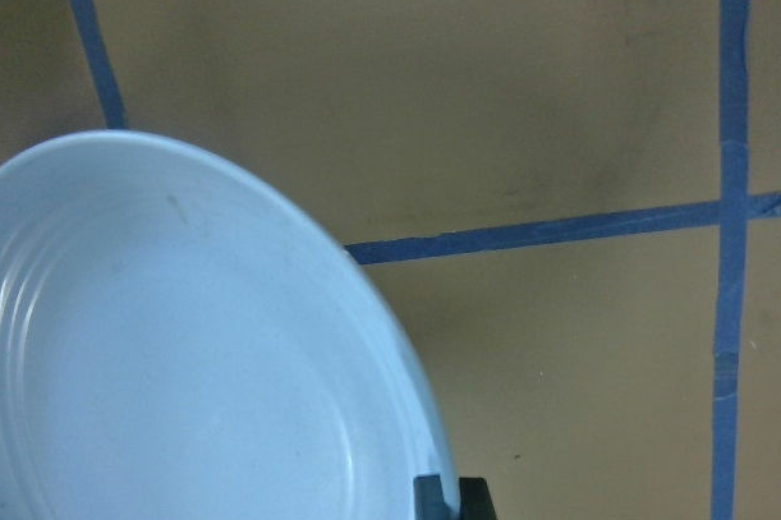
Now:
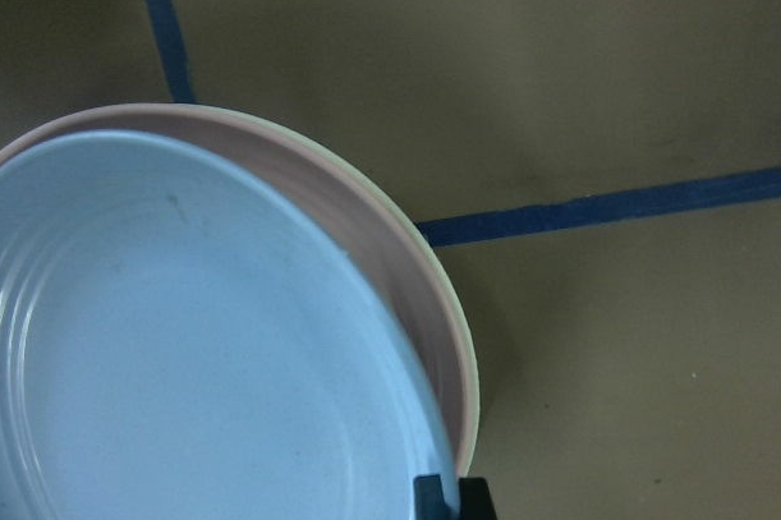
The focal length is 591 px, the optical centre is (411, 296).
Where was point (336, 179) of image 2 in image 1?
hidden
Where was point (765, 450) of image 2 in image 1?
[597, 433]
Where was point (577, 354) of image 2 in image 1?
[449, 356]
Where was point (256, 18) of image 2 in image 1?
[181, 77]
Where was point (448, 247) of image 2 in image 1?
hidden
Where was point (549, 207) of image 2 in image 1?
[423, 239]
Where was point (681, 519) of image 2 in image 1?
[536, 487]
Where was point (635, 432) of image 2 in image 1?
[497, 418]
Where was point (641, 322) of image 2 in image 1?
[498, 332]
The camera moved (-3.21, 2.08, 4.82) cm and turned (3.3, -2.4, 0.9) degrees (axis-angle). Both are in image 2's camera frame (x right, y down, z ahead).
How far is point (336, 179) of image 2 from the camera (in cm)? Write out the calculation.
In image 1: hidden, so can't triangulate
Depth ~ 19.8 cm
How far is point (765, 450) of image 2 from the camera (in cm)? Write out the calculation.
In image 1: (597, 433)
Lens distortion: small
With the camera's turn undone = (597, 433) rotated by (-3.3, 2.4, -0.9) degrees = (630, 468)
Shift in x = 630 - 765 = -135 px
Pixels from centre = 630 - 411 = 219 px
Depth = (focal length * move right - pixels from centre * move ahead) / shift = (591 * (-3.21) - 219 * 4.82) / (-135) = (-1897.11 - 1055.58) / (-135) = -2952.69 / (-135) = 21.9 cm
